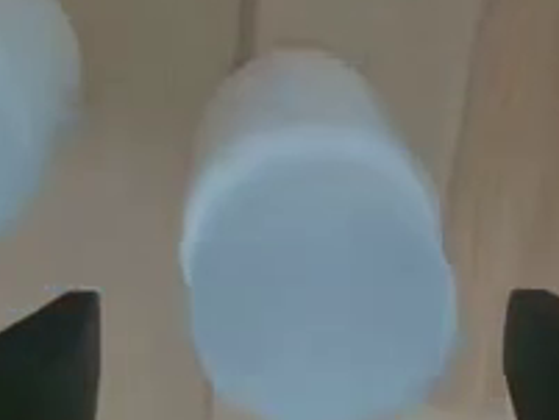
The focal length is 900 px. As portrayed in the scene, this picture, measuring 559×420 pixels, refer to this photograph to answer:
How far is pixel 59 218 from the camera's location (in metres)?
0.189

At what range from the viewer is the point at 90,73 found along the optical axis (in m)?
0.177

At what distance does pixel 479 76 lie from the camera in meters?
0.180

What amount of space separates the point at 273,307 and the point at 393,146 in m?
0.036

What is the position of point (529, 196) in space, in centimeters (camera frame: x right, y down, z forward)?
(5.2, -0.3, 19.1)

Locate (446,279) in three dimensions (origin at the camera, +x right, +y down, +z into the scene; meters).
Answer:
(0.021, 0.009, 0.119)

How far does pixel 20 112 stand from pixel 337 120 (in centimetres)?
4.8

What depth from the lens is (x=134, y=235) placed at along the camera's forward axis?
0.627 ft

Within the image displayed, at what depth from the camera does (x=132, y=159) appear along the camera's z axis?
0.604ft

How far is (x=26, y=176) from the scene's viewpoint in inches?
5.32

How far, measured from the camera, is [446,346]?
12.3 centimetres

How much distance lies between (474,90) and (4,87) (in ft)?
0.311

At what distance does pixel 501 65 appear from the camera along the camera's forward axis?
0.590 ft

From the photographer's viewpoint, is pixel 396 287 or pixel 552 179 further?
pixel 552 179

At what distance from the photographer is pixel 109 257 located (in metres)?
0.193

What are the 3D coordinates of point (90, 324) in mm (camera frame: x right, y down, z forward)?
(-21, 12, 98)

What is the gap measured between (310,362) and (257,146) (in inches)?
1.25

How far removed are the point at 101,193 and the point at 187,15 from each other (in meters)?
0.042
